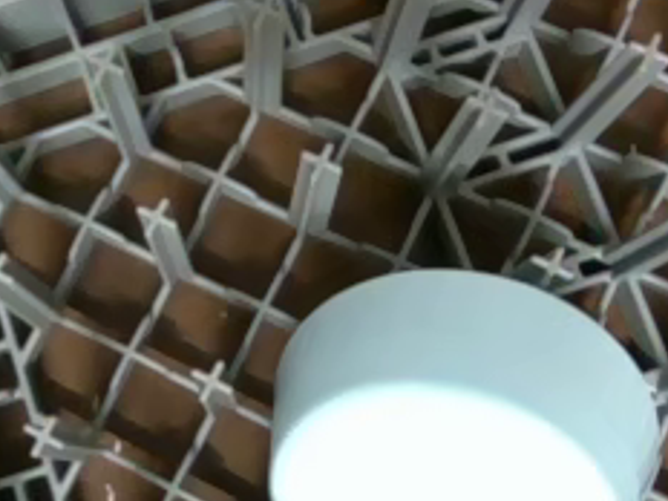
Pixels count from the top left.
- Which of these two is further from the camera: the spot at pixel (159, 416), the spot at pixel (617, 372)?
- The spot at pixel (159, 416).
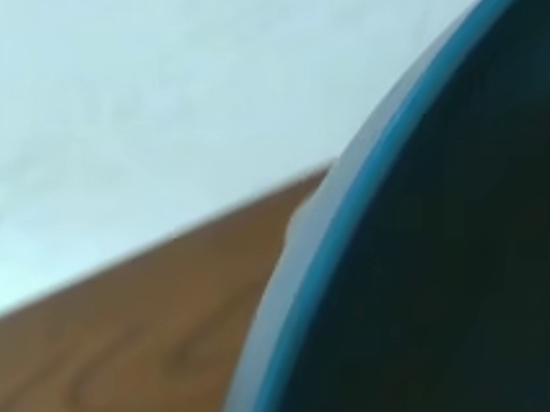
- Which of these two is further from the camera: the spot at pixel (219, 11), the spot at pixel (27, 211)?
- The spot at pixel (27, 211).
